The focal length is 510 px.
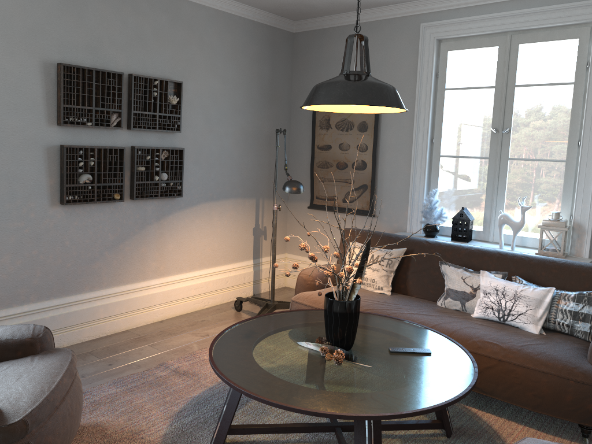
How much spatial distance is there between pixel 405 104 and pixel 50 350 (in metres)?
3.38

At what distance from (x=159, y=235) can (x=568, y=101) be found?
3.31 metres

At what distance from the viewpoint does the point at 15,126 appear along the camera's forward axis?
331cm

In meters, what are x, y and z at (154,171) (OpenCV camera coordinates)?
(-1.13, -0.37, 4.07)

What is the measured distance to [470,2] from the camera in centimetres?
406

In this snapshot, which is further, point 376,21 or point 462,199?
point 376,21

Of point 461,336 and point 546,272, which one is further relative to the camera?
point 546,272

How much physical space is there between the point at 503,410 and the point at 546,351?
0.47 m

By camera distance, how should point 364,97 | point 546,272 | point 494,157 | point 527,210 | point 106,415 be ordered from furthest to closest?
1. point 494,157
2. point 527,210
3. point 546,272
4. point 106,415
5. point 364,97

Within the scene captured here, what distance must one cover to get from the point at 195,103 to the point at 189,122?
17cm

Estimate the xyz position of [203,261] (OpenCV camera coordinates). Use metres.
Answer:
(-0.84, 0.39, 4.66)

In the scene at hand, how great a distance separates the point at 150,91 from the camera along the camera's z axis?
13.1ft

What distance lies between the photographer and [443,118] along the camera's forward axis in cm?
435

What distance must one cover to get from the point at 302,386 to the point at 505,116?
9.49ft

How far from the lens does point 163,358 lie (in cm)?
356

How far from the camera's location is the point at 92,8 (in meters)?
3.61

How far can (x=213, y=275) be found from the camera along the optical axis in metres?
4.75

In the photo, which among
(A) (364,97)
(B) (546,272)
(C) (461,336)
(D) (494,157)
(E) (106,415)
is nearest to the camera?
(A) (364,97)

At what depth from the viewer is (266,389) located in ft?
6.90

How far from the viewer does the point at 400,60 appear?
14.8ft

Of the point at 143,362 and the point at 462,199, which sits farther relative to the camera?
the point at 462,199

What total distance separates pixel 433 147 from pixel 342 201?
3.35ft

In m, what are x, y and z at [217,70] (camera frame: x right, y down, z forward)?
(-0.69, -1.31, 4.53)
